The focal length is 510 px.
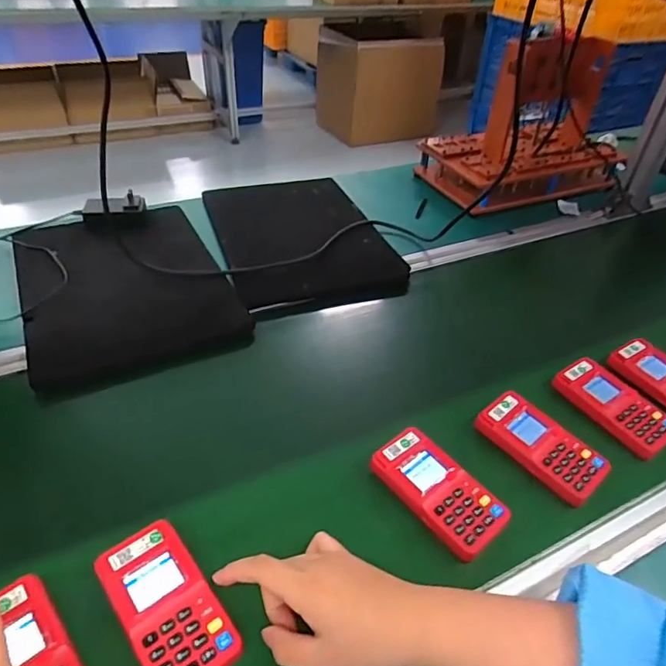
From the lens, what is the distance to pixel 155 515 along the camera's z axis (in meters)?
0.439

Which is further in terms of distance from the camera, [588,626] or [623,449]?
[623,449]

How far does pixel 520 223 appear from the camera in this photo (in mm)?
890

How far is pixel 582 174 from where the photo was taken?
0.988 metres

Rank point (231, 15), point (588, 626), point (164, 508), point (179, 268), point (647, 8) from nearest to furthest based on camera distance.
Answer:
point (588, 626) < point (164, 508) < point (179, 268) < point (647, 8) < point (231, 15)

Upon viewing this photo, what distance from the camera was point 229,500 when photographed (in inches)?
17.63

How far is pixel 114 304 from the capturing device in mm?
656

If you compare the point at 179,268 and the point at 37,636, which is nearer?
the point at 37,636

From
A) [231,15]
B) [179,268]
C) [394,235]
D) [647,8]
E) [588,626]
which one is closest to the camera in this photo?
[588,626]

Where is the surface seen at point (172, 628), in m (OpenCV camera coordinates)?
(-0.114, 0.210, 0.362)

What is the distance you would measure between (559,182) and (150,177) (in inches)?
88.60

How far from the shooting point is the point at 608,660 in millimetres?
310

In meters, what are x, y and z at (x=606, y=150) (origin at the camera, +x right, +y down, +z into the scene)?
(0.533, -0.355, 0.992)

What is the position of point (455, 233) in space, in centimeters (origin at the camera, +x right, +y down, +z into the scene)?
(20.5, -16.6, 85.4)

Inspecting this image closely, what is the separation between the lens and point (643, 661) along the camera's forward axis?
0.306m

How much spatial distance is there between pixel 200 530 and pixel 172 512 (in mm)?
31

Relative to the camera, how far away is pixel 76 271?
68.4cm

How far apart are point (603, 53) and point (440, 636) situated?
97.9cm

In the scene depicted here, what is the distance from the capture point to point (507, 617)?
35.1cm

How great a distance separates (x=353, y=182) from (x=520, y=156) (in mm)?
314

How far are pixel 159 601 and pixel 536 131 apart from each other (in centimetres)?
103.1

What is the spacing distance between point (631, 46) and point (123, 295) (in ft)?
8.074

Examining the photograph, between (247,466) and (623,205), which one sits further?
(623,205)
